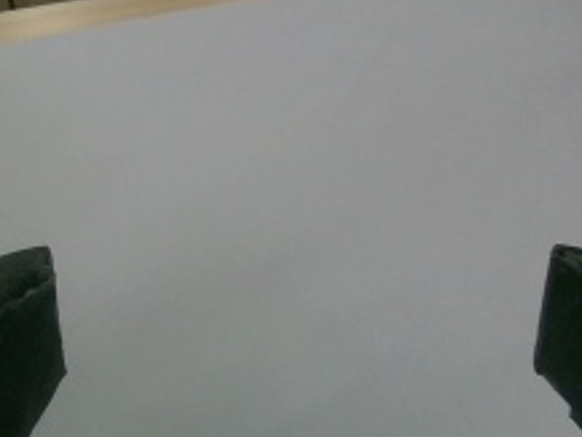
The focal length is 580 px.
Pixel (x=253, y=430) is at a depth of 16.8cm.
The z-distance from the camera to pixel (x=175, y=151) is 26.9cm.
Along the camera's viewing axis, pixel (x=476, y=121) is 31.2cm out.
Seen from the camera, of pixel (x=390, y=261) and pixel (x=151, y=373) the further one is pixel (x=390, y=261).
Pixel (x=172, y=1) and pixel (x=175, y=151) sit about 23.5cm from each other.
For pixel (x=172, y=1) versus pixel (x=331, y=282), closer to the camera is pixel (x=331, y=282).
